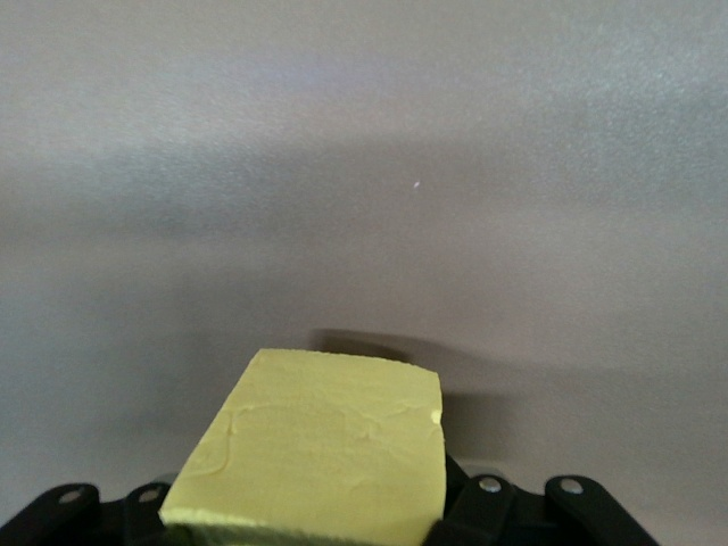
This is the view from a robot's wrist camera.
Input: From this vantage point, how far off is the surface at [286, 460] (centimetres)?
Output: 10.4 centimetres.
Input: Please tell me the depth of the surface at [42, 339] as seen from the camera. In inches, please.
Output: 7.5 inches.
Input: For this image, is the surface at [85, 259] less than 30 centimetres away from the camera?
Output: Yes.
